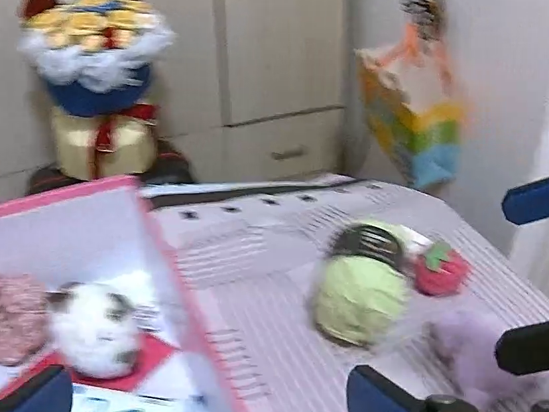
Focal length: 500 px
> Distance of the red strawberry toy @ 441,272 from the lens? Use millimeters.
443 millimeters
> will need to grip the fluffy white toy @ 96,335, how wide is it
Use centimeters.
7.1 centimeters
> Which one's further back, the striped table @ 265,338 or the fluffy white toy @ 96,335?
The striped table
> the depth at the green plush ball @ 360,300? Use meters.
0.377 meters
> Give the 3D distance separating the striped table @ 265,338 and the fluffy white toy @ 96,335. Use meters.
0.153 meters
